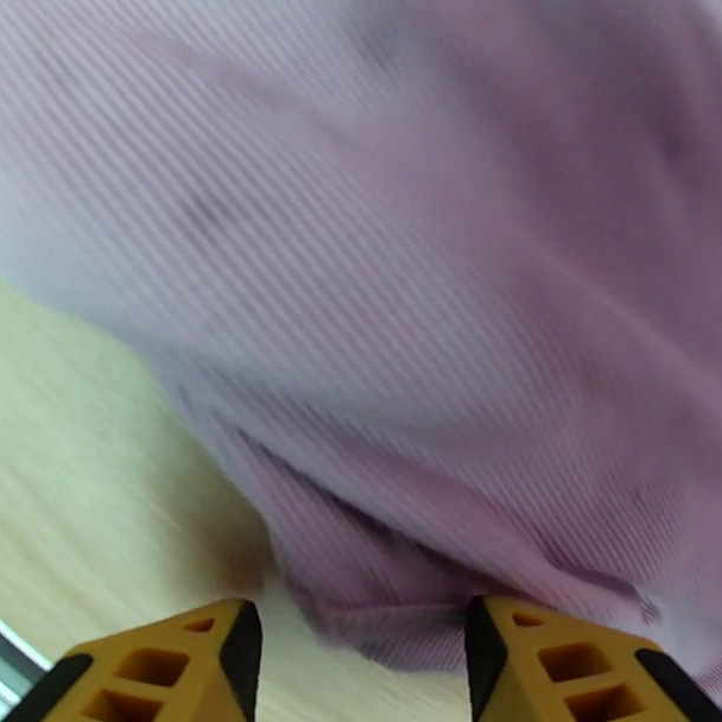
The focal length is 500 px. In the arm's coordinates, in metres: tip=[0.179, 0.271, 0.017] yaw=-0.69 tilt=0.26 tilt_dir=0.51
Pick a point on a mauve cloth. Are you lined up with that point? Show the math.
Mauve cloth: at (559, 221)
Going straight down, the gripper lands at: (369, 623)
Error right in the image ≈ 0.032 m
Error up in the image ≈ 0.076 m
Image right, in the arm's axes = (cos(yaw), sin(yaw)) = (cos(-0.69), sin(-0.69)) = (0.771, -0.637)
Image up, in the arm's axes = (-sin(yaw), cos(yaw)) = (0.637, 0.771)
Move = error right × image right + error up × image up = 0.032 × (0.771, -0.637) + 0.076 × (0.637, 0.771) = (0.073, 0.038) m
Target = tip + move = (0.179, 0.271) + (0.073, 0.038) = (0.252, 0.309) m
Length of the move = √(0.073² + 0.038²) = 0.082 m
Lined up (within 0.02 m)? 0.082 ≥ 0.02, so no
